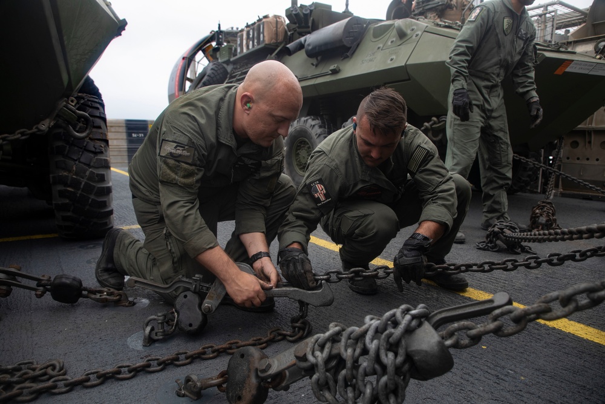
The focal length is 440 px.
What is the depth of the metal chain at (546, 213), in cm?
369.5
